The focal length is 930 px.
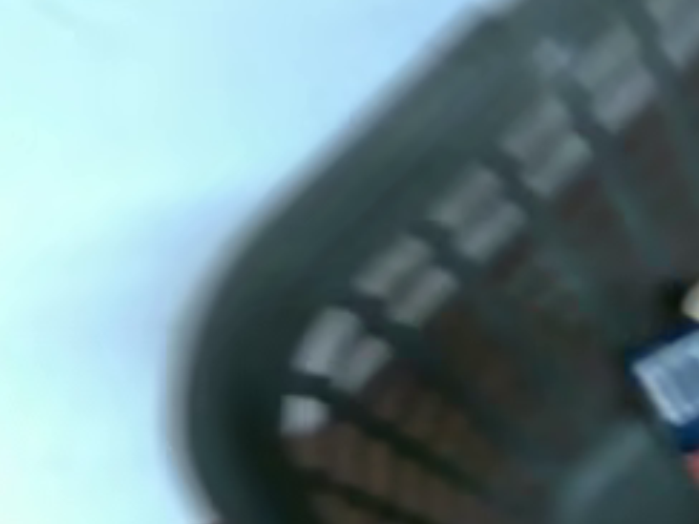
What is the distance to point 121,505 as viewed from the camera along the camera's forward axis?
56.3cm

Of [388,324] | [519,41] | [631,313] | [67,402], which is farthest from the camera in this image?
[67,402]

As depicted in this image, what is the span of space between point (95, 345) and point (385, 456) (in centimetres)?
19.5

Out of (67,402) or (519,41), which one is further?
(67,402)

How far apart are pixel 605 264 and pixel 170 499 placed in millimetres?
327

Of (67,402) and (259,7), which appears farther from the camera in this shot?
(67,402)

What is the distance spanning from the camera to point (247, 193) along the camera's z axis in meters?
0.480

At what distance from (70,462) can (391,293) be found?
270 millimetres

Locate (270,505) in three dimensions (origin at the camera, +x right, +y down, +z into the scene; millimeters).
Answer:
(-24, 75, 286)

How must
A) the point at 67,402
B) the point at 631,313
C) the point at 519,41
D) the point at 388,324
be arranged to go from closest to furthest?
the point at 519,41
the point at 388,324
the point at 631,313
the point at 67,402

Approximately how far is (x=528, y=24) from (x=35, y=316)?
0.910ft

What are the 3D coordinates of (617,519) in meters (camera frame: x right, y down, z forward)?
(0.131, 0.126, 0.452)

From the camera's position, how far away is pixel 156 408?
53.2 cm

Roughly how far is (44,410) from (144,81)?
18.9 cm

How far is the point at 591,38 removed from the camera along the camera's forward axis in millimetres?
327

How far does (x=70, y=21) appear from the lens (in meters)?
0.386

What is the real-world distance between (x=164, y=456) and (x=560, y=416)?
0.247m

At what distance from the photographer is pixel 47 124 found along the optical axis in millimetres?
406

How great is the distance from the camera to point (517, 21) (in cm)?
31.9

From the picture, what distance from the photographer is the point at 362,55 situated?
47.1 cm

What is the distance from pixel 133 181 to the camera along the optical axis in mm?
443

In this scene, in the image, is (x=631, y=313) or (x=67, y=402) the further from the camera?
(x=67, y=402)

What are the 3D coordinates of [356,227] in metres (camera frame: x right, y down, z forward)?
(0.002, -0.012, 0.319)
